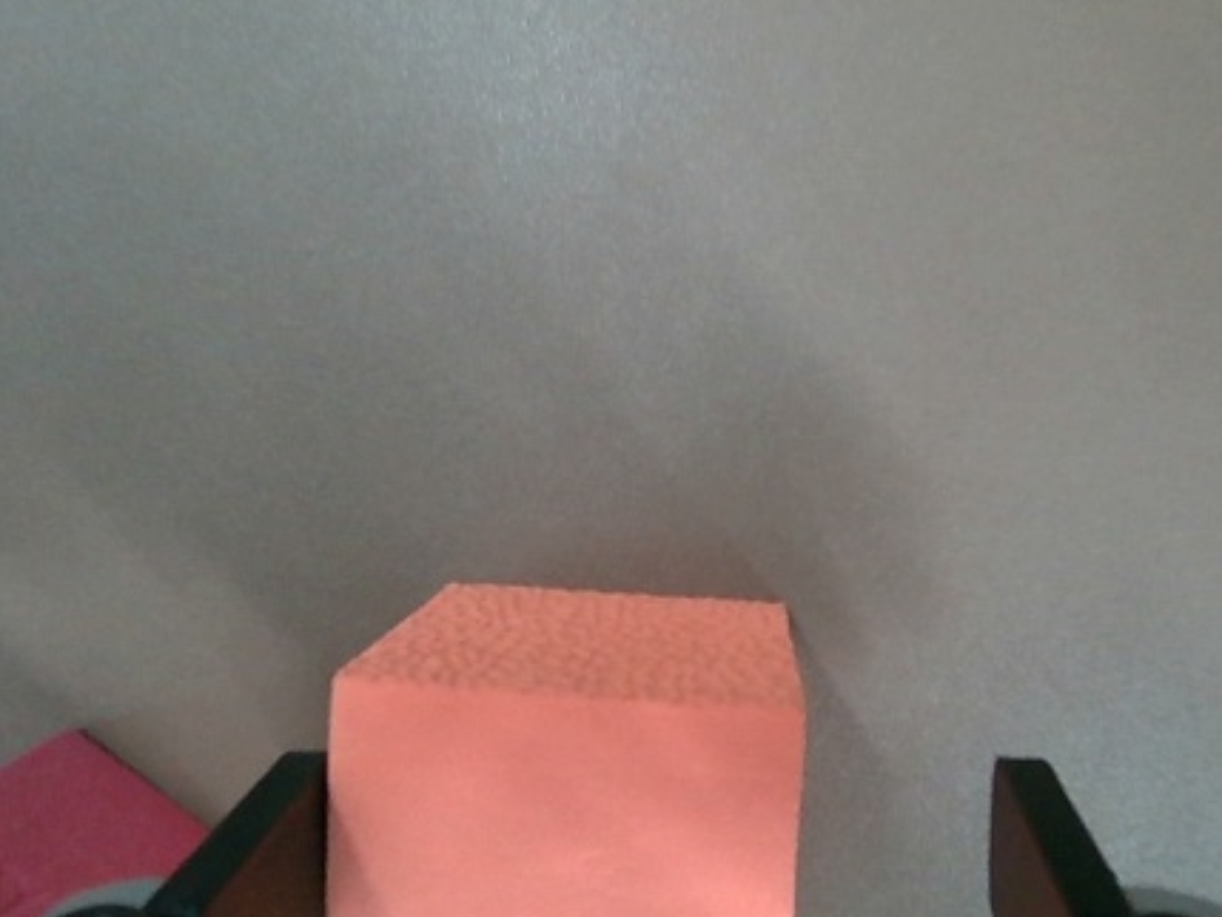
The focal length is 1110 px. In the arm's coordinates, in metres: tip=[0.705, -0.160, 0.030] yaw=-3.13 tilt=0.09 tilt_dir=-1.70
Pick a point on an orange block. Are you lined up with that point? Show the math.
Orange block: pixel (571, 832)
Going straight down, the gripper lands at: (666, 819)
Error right in the image ≈ -0.010 m
Error up in the image ≈ 0.008 m
Image right, in the arm's axes = (cos(yaw), sin(yaw)) = (cos(-3.13), sin(-3.13)) = (-1.000, -0.012)
Image up, in the arm's axes = (-sin(yaw), cos(yaw)) = (0.012, -1.000)
Move = error right × image right + error up × image up = -0.010 × (-1.000, -0.012) + 0.008 × (0.012, -1.000) = (0.010, -0.008) m
New position = tip + move = (0.705, -0.160) + (0.010, -0.008) = (0.715, -0.168) m
Length of the move = √(0.010² + (-0.008)²) = 0.013 m
Lined up (within 0.02 m)? 0.013 < 0.02, so yes
